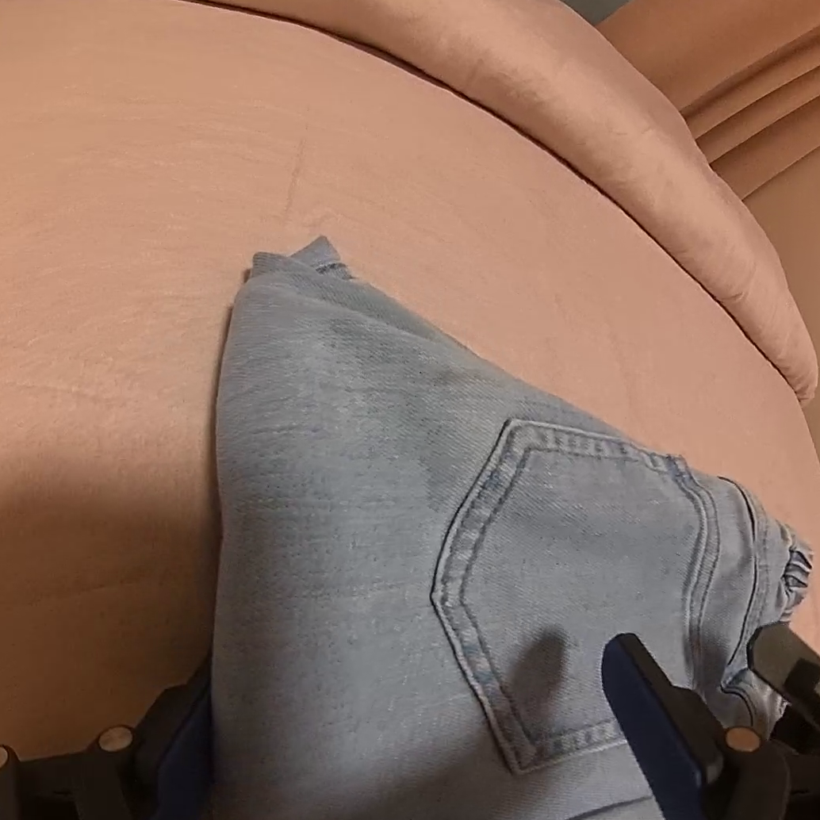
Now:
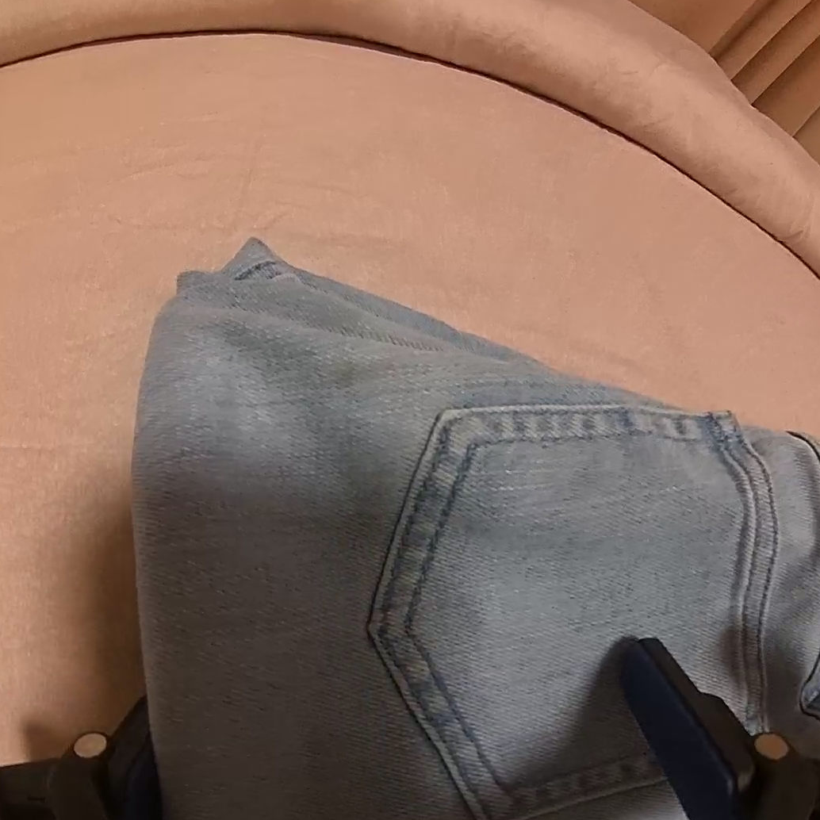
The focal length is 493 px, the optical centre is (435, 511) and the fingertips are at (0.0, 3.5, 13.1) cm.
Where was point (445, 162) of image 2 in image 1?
[461, 194]
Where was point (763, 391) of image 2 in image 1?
[694, 438]
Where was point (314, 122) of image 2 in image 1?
[351, 133]
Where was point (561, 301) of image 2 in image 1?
[547, 339]
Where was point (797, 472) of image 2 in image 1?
[730, 503]
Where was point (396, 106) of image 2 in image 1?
[420, 131]
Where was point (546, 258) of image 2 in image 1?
[538, 296]
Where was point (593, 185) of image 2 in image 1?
[574, 234]
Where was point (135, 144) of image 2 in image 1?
[192, 111]
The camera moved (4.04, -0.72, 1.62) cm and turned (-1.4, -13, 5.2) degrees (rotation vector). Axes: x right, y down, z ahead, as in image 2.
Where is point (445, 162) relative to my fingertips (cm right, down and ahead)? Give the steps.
Match in image 1: (461, 194)
Lens distortion: large, but it has little effect on this depth
Without the rotation = (461, 194) rotated by (1.4, 13, -5.2) degrees = (546, 160)
Shift in x = 546 - 445 = 101 px
Pixels from centre = 546 - 435 = 111 px
Depth = (focal length * move right - pixels from centre * move ahead) / shift = (493 * 4.04 - 111 * 1.62) / 101 = (1991.72 - 179.82) / 101 = 1811.9 / 101 = 17.9 cm
Right of the camera ~ 0.4 cm
Down from the camera ~ -15.6 cm
From the fingertips = (right, down, depth) - fingertips = (0.4, -15.6, 17.9) - (0.0, 3.5, 13.1) = (0.4, -19.1, 4.8) cm
Would the fingertips close on that exact spot? no
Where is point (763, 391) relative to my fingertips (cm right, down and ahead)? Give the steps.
Match in image 1: (694, 438)
Lens distortion: too large to triangulate
Depth ~ 22.3 cm
Right of the camera ~ 18.2 cm
Down from the camera ~ -6.7 cm
From the fingertips = (right, down, depth) - fingertips = (18.2, -6.7, 22.3) - (0.0, 3.5, 13.1) = (18.2, -10.2, 9.2) cm
Would the fingertips close on that exact spot? no
